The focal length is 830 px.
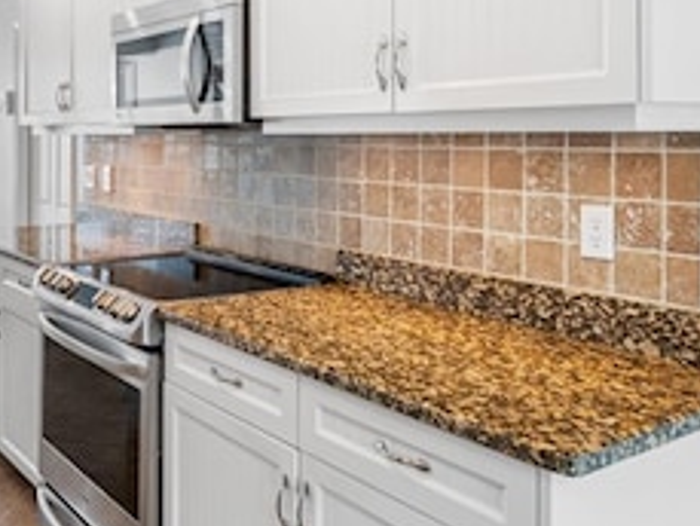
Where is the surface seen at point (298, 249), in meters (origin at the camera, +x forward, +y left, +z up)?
(2.75, 0.19, 0.05)

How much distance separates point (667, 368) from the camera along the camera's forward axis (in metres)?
1.82

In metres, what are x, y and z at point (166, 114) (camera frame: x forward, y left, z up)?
(2.52, 0.58, 0.47)

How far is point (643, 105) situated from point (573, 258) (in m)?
0.54

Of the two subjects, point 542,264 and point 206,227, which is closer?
point 542,264

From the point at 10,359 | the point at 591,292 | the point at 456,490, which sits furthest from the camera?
the point at 10,359

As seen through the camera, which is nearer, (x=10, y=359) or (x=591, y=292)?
(x=591, y=292)

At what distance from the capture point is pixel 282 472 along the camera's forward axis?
5.91ft

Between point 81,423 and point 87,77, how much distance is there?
1.35m

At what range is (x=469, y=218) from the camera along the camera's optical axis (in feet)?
7.27

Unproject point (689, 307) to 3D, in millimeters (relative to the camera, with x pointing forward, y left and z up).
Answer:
(1845, -630, -67)

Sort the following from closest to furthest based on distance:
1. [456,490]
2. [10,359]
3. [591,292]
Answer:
[456,490] < [591,292] < [10,359]

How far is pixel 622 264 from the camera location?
1.93 m

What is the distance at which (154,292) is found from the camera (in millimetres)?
2443

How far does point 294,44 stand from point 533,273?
31.1 inches

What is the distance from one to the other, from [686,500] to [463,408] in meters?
0.45

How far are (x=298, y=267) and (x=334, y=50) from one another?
0.92 meters

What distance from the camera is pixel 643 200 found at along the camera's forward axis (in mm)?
1886

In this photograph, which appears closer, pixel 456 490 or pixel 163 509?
pixel 456 490

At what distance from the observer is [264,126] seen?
2.25m

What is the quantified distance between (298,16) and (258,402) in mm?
952

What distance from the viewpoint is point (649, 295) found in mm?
1893

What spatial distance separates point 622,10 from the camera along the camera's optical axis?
1.52m
